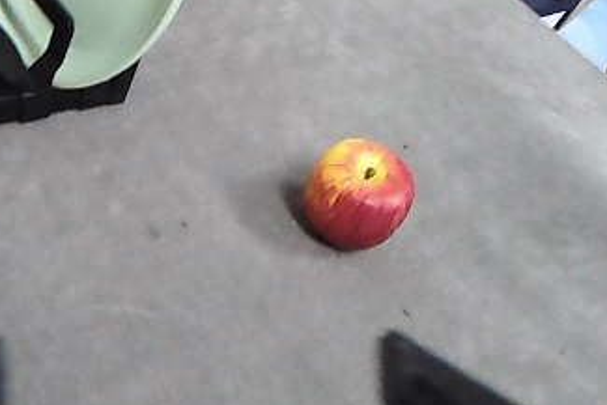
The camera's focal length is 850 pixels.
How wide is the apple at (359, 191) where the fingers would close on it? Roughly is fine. 0.08 m
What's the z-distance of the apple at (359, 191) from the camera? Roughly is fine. 0.56 m
